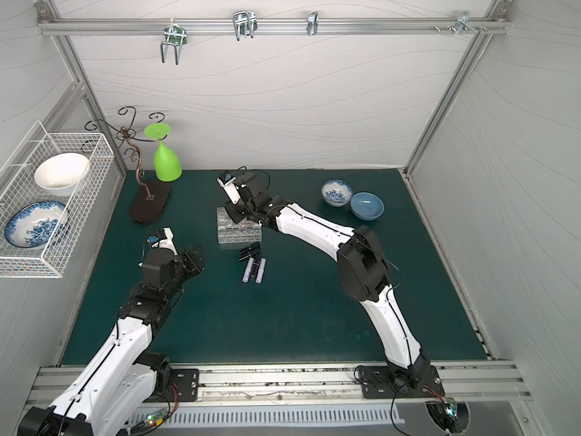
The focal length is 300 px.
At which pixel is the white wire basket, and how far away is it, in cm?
(27, 220), 64.6 cm
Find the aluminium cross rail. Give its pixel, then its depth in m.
(494, 24), 0.809 m
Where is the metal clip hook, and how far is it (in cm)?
(312, 25), 80.0 cm
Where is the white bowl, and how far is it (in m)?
(68, 169), 0.736 m
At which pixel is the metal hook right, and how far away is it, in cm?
(462, 21), 78.8 cm
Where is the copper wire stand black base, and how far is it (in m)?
(147, 204), 1.111 m
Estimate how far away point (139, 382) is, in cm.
58.9
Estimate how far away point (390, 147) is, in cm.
119.7
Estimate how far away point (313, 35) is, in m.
0.808
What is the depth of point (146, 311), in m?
0.586
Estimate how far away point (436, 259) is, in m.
0.992
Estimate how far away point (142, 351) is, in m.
0.557
